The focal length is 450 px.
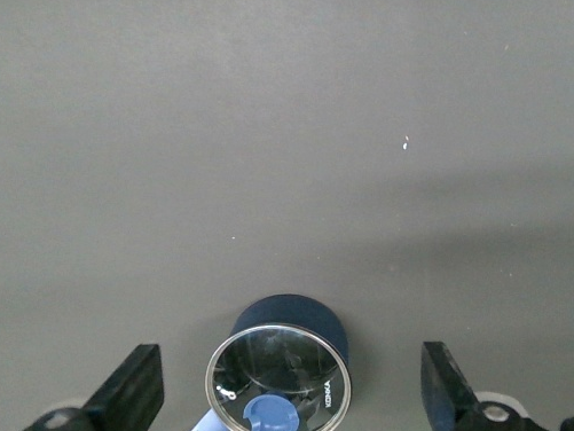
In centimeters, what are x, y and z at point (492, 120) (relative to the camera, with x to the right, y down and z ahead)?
(23.2, -10.7, 48.2)

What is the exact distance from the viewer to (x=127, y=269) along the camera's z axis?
0.603m

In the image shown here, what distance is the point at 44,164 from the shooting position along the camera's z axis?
0.574 metres

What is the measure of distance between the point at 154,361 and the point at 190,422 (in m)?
0.584

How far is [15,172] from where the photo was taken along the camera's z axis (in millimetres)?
583

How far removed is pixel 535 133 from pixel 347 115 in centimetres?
21.4

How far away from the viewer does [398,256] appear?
54.5cm

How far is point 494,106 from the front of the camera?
47.6cm

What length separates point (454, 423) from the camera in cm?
11.3

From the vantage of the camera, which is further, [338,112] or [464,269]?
[464,269]

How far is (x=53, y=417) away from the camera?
11.0 centimetres

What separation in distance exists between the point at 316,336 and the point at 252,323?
0.257 feet

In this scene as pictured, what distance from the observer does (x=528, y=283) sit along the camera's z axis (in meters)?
0.531

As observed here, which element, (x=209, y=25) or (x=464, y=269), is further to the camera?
(x=464, y=269)

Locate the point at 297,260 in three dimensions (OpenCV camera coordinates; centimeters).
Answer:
(1.4, 5.7, 56.6)

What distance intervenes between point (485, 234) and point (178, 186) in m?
0.380

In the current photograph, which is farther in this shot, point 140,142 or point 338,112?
point 140,142

